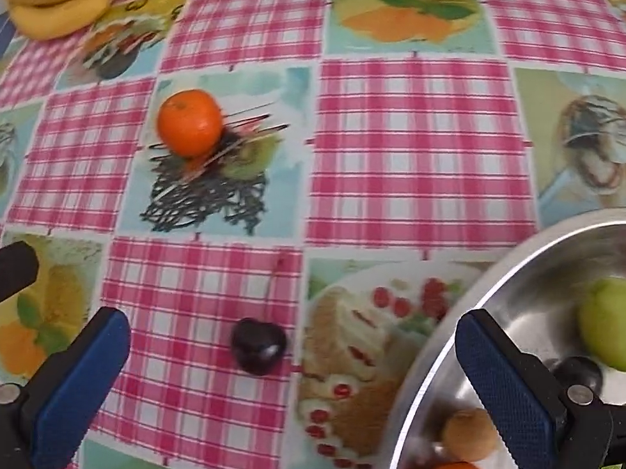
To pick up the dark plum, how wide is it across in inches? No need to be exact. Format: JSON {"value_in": 1}
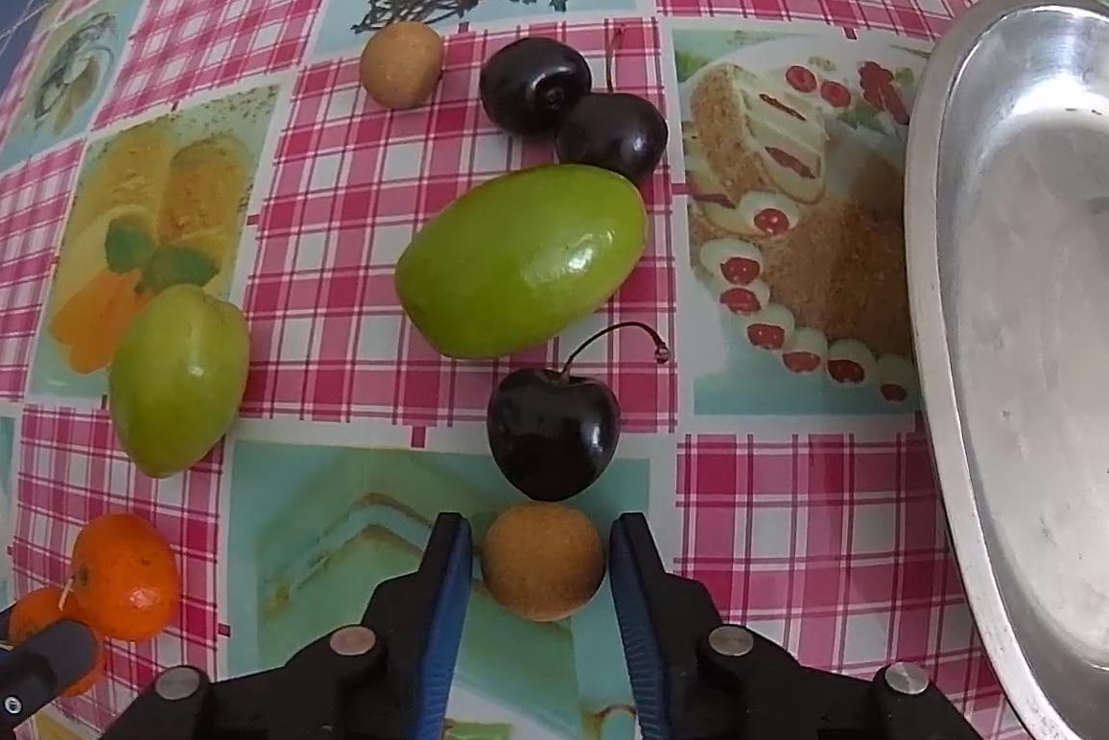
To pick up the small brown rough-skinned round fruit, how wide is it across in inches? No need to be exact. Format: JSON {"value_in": 1}
